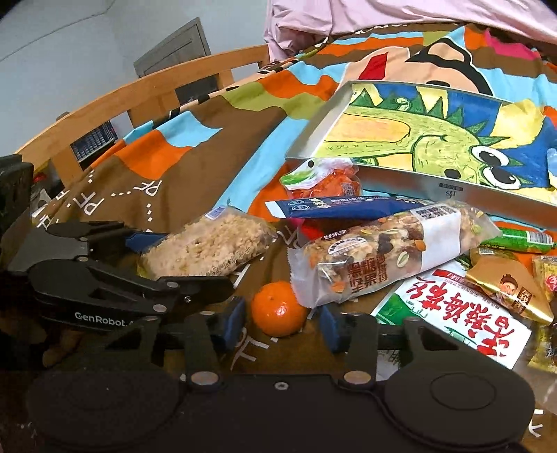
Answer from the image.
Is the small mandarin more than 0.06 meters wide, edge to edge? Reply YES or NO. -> NO
